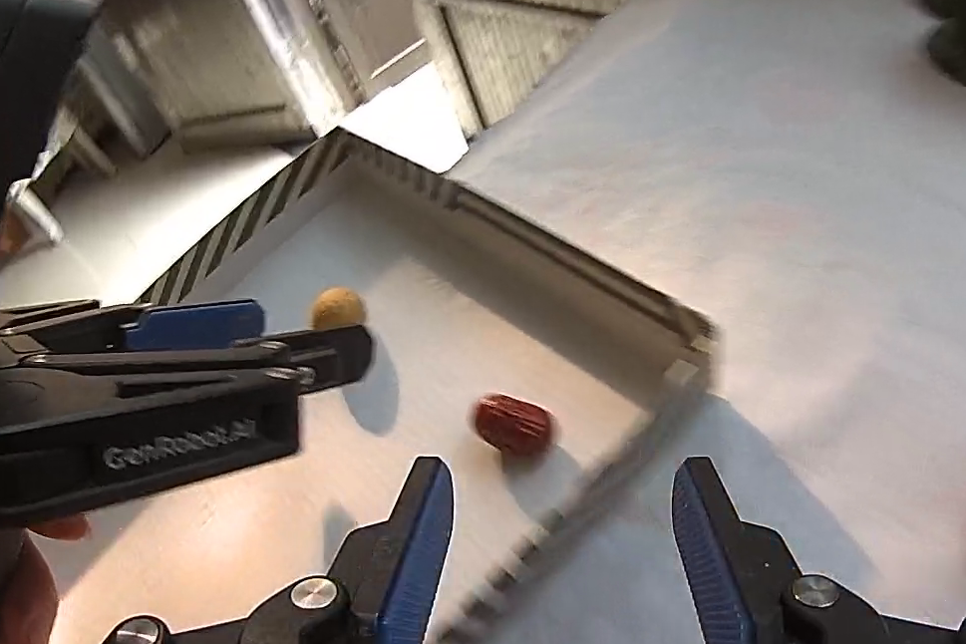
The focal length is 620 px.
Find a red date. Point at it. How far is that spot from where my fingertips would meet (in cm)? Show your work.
Where the fingertips would meet: pixel (556, 489), depth ≈ 12.9 cm
Red date: pixel (510, 424), depth ≈ 19.2 cm
Ahead = object depth − fingertip depth = 19.2 − 12.9 = 6.3 cm
Right of the fingertips ≈ -1.4 cm
Down from the fingertips ≈ -0.4 cm
Straight-line distance = √(ahead² + right² + down²) = √(6.3² + (-1.4)² + (-0.4)²) = 6.5 cm
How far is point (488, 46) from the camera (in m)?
1.00
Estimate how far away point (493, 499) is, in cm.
19.6
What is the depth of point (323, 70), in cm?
173.0
